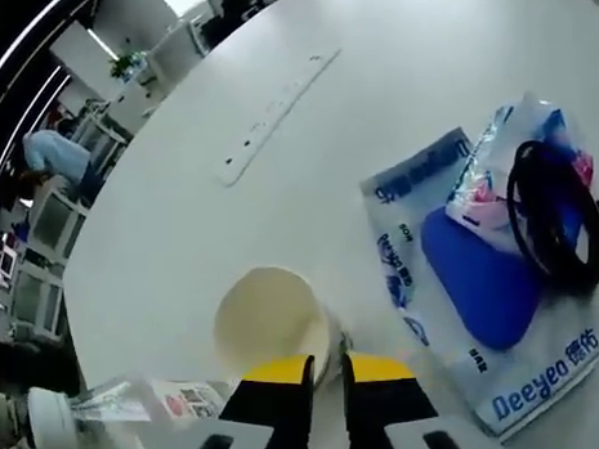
The surface at (x=276, y=431): less than 9 cm from camera?
A: No
B: Yes
B
Between the surface at (x=276, y=431) and the surface at (x=213, y=236), what's the distance?
A: 15 cm
B: 26 cm
B
Between the surface at (x=282, y=389) and the surface at (x=268, y=64), how far is it?
A: 54 cm
B: 114 cm
A
